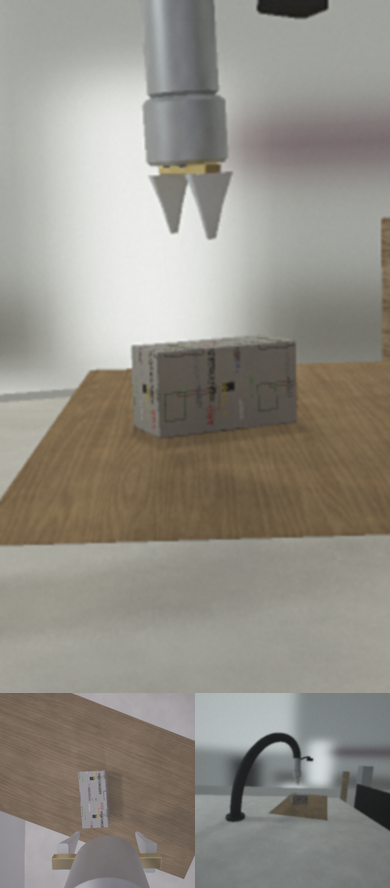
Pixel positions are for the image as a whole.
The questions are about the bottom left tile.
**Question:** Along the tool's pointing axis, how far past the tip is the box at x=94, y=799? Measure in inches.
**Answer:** 3.2 in

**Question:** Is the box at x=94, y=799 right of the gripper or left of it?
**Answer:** left

